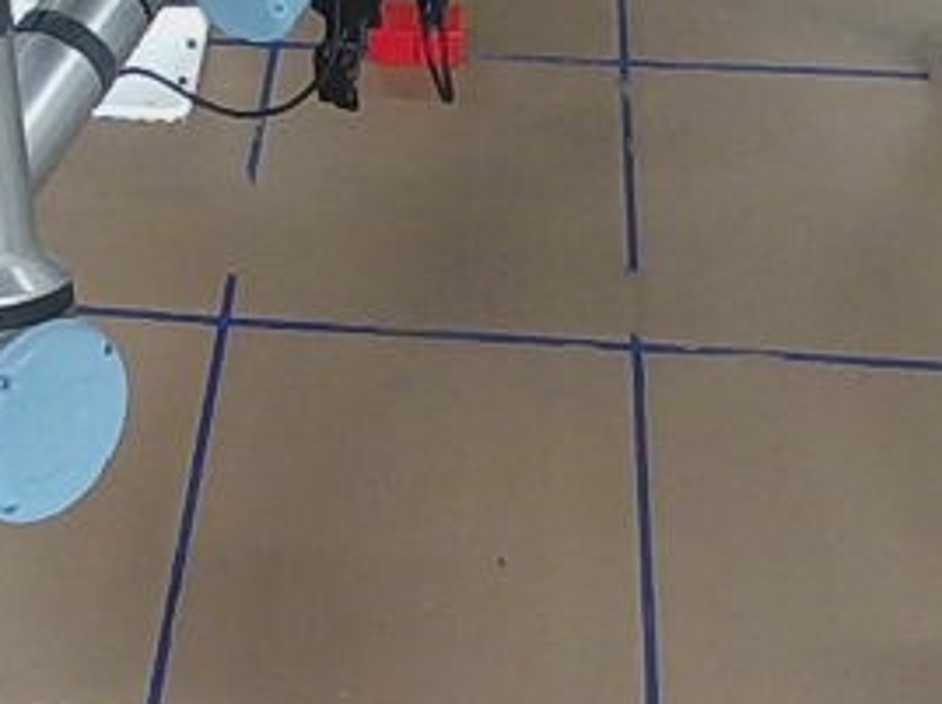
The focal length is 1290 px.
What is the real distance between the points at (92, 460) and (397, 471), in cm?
45.6
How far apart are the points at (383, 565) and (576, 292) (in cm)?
35.1
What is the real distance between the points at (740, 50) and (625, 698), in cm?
80.2
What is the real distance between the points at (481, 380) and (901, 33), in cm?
70.3
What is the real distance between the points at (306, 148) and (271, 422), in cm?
34.9
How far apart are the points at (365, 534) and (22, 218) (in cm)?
51.1
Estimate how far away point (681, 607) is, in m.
1.084
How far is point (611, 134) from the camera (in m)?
1.399
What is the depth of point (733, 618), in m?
1.077
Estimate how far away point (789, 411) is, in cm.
119.4
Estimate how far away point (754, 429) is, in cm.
118.5
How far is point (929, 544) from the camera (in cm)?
111.7
